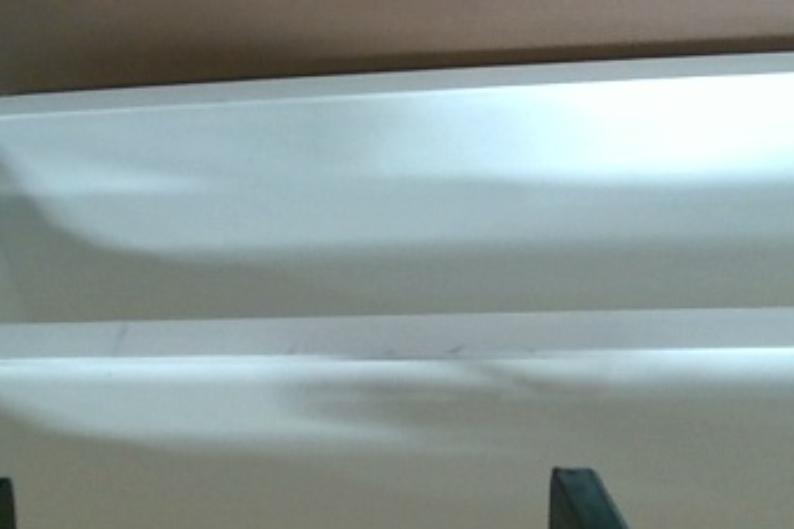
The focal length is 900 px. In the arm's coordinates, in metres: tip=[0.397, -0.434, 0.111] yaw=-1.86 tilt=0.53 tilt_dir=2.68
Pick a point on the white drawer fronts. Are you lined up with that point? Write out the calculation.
White drawer fronts: at (426, 377)
Where the gripper would land: (285, 491)
Offset right in the picture: about 0.024 m
Offset up in the picture: about 0.006 m
Picture right, in the arm's axes = (cos(yaw), sin(yaw)) = (cos(-1.86), sin(-1.86)) = (-0.285, -0.958)
Picture up, in the arm's axes = (-sin(yaw), cos(yaw)) = (0.958, -0.285)
Move = offset right * picture right + offset up * picture up = 0.024 * (-0.285, -0.958) + 0.006 * (0.958, -0.285) = (-0.001, -0.025) m
Target = tip + move = (0.397, -0.434) + (-0.001, -0.025) = (0.396, -0.459) m
Length of the move = sqrt((-0.001)^2 + (-0.025)^2) = 0.025 m
Lined up (within 0.02 m)? 0.025 >= 0.02, so no
